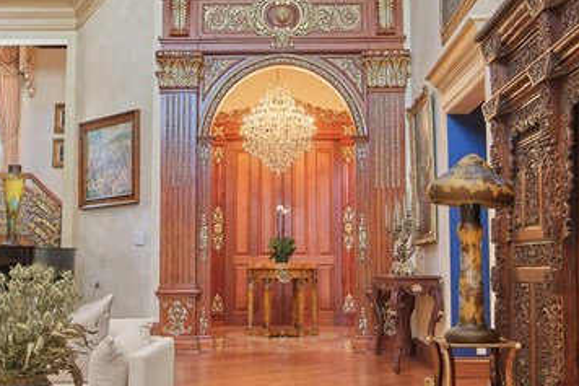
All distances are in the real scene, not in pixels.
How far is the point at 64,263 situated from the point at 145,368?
480 cm

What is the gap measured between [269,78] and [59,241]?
12.9ft

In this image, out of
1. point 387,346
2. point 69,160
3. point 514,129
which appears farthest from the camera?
point 69,160

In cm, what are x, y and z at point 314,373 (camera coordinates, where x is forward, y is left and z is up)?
(678, -22, -161)

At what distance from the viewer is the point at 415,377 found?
6662 mm

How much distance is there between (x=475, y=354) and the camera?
6280mm

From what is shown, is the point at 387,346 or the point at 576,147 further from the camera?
the point at 387,346

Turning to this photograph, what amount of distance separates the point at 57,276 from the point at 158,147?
1842mm

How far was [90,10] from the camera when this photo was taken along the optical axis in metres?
10.0

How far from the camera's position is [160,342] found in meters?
4.77

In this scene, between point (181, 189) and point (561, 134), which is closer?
point (561, 134)

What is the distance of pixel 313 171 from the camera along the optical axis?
1170 centimetres

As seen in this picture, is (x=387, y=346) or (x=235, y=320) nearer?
(x=387, y=346)

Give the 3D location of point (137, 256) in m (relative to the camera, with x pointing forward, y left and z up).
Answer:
(8.83, 1.79, -0.74)

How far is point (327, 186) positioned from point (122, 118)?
3.77 m

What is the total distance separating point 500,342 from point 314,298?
20.8ft

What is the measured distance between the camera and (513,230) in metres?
4.53

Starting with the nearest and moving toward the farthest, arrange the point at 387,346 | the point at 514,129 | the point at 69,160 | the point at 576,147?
the point at 576,147 < the point at 514,129 < the point at 387,346 < the point at 69,160

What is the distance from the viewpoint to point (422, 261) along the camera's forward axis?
320 inches

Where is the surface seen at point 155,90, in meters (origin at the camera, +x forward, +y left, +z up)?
(8.78, 1.57, 1.20)

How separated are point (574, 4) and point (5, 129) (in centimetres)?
1158

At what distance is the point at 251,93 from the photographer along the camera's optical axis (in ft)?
37.9

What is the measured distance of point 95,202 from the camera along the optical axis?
946cm
